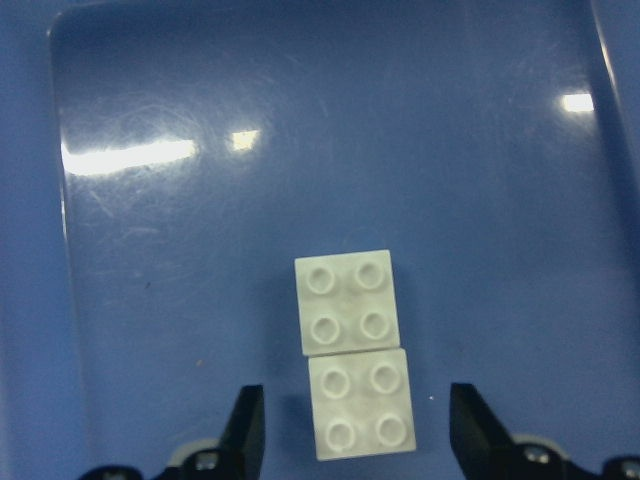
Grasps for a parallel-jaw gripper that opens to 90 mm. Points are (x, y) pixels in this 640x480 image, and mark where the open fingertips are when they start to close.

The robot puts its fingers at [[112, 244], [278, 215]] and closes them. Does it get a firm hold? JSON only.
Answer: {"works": false, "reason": "misses"}

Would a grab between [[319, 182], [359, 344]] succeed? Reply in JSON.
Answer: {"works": false, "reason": "finger_hits_object"}

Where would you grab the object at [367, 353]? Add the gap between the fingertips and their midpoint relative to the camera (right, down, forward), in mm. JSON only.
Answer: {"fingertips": [[272, 358], [427, 336]], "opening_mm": 56, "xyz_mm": [10, 38, 165]}

